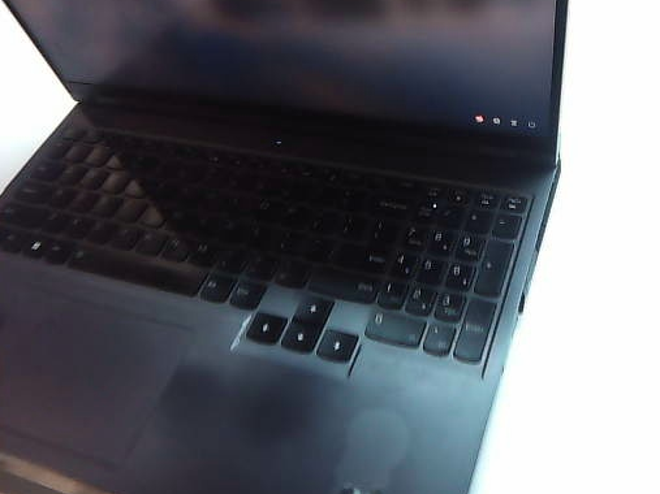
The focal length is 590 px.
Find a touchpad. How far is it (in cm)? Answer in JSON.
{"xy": [83, 371], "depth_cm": 31.4}
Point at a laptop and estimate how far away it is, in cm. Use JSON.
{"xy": [266, 251], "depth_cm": 34.0}
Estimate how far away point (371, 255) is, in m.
0.33
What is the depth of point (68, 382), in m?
0.31
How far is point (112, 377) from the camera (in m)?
0.31
